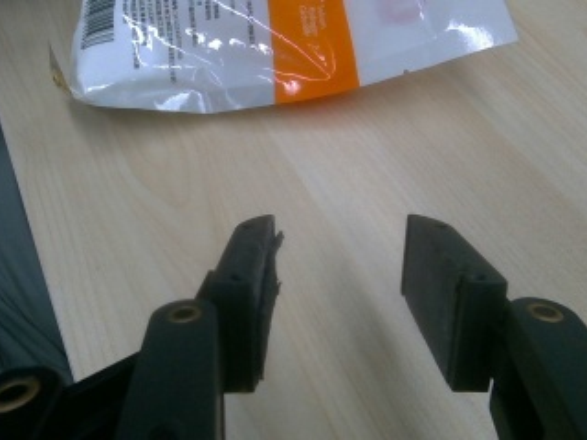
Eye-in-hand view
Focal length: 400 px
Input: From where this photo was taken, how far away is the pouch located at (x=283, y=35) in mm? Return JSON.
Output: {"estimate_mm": 177}
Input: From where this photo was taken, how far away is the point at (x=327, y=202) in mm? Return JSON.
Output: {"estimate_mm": 161}
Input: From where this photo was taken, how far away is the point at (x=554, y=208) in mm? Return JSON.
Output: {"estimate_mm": 145}
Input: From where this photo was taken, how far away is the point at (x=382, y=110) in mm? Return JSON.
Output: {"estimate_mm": 175}
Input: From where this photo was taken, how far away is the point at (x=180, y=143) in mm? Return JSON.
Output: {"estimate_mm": 184}
